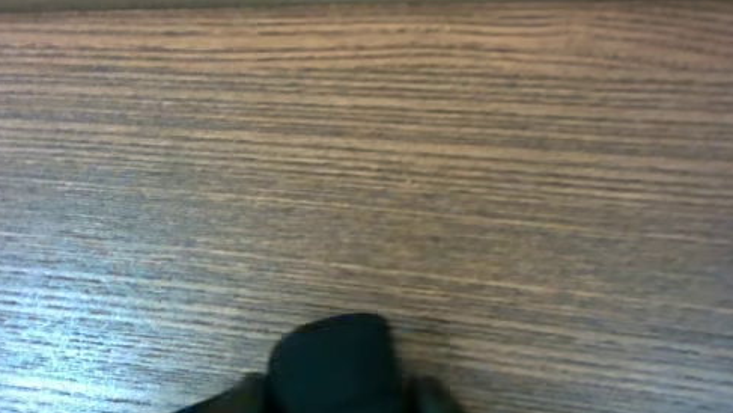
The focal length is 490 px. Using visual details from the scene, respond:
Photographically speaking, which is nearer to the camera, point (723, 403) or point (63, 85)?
point (723, 403)

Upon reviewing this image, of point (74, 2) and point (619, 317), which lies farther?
point (74, 2)

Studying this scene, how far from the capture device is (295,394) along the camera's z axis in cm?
8.1

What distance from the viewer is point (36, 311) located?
0.113 m

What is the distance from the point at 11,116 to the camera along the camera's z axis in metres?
0.130

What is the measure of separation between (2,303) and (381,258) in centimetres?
9.3

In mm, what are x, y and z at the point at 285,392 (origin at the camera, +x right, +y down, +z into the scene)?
(-14, 32, 82)

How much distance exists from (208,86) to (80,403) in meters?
0.083

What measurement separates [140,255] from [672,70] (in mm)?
140

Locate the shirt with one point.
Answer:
(330, 362)

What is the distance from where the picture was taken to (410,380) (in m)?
0.105

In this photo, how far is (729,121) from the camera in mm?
120

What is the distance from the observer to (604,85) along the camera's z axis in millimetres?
125

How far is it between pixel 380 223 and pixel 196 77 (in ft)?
0.211

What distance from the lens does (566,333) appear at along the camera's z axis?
10.7 cm

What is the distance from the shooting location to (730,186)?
11.6 centimetres

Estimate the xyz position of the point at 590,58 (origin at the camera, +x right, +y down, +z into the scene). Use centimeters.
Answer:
(5.7, -3.8, 12.7)
